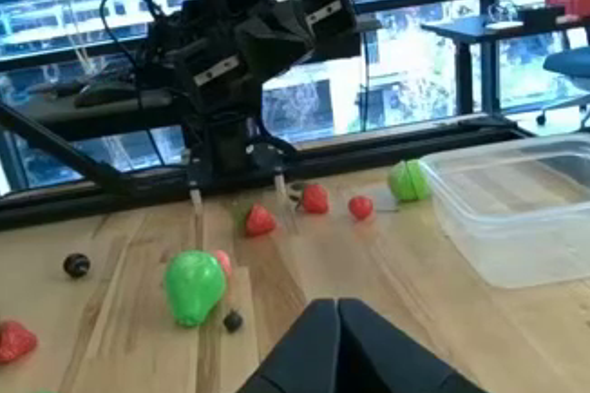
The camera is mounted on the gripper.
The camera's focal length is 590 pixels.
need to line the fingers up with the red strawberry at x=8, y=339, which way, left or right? Left.
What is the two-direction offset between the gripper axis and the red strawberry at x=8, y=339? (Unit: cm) Left by 22.2 cm; down by 18.3 cm.
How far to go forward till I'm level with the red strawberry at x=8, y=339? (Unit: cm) Approximately 28.9 cm.
